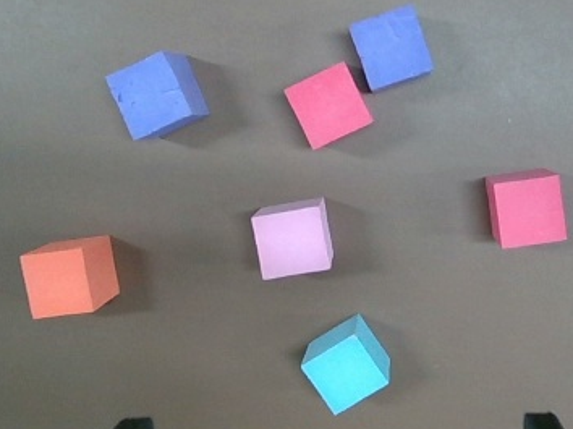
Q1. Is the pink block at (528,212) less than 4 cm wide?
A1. No.

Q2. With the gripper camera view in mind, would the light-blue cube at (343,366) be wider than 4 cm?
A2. Yes.

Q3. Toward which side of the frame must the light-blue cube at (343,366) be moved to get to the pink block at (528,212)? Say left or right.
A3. right

